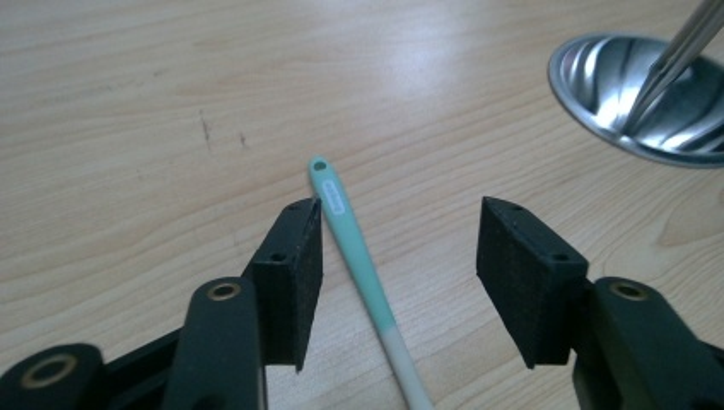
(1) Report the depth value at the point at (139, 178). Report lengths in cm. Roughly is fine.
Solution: 22 cm
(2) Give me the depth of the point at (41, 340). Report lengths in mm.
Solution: 167 mm
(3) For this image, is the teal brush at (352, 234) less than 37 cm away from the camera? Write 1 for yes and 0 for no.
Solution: 1
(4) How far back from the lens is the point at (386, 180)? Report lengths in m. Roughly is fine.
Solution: 0.22 m
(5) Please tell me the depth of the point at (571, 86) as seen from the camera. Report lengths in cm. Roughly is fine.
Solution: 27 cm
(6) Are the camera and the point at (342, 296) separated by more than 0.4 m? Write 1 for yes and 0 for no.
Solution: 0
